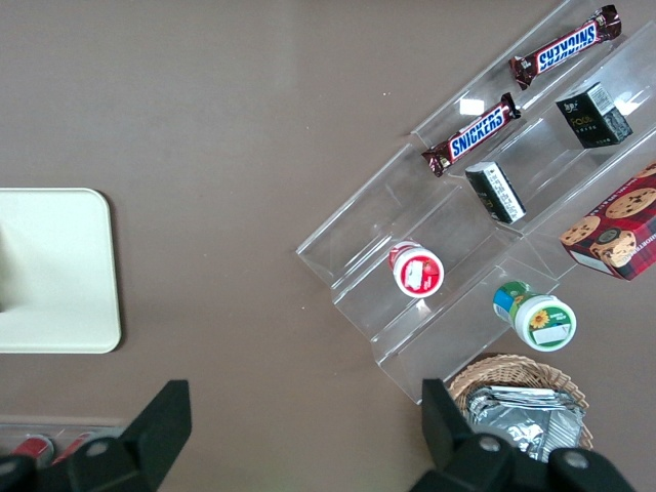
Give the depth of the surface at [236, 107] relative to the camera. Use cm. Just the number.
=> 58.6
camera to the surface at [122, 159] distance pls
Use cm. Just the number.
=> 60.1
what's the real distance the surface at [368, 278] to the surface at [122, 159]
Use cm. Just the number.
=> 40.0
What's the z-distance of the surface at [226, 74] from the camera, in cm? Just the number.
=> 57.9
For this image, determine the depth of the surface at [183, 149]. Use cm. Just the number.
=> 59.7
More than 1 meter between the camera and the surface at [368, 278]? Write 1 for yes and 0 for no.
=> 0
